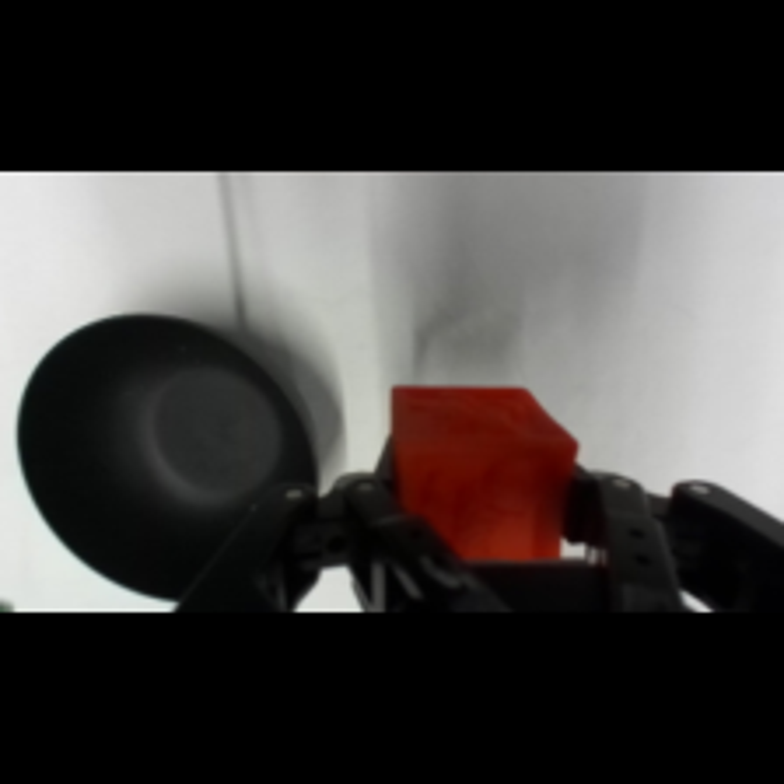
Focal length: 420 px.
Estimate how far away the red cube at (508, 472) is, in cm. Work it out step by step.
Real size ≈ 5.3 cm
Endpoints: (393, 472), (572, 472)
Size in pixels = 572 - 393 = 179 px
Depth = focal length × real size / size in pixels = 420 × 5.3 / 179 = 12.4 cm
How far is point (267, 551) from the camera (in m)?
0.09
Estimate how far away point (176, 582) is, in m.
0.27
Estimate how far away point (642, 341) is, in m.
0.25
